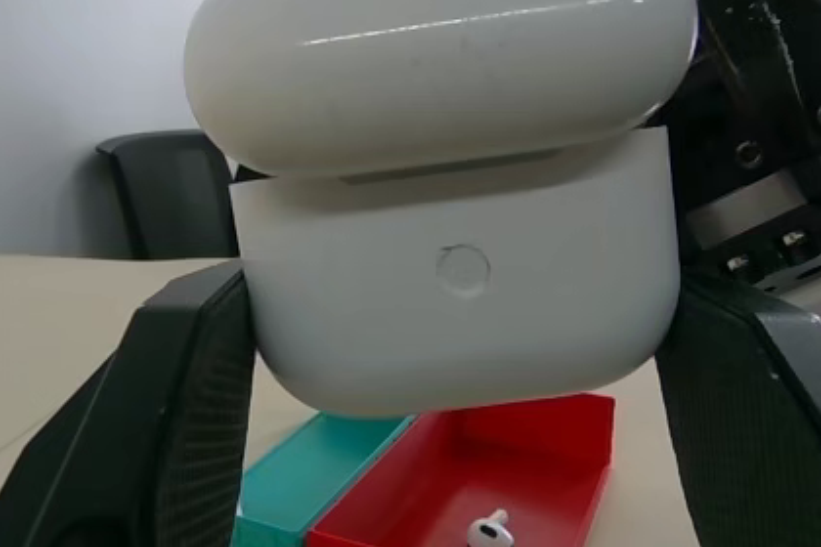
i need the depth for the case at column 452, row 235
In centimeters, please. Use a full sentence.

The estimated depth of the case at column 452, row 235 from the camera is 8.5 centimeters.

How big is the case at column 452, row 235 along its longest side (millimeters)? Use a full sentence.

Judging from the image, the case at column 452, row 235 is about 49 millimeters long.

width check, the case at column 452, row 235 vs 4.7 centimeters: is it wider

no

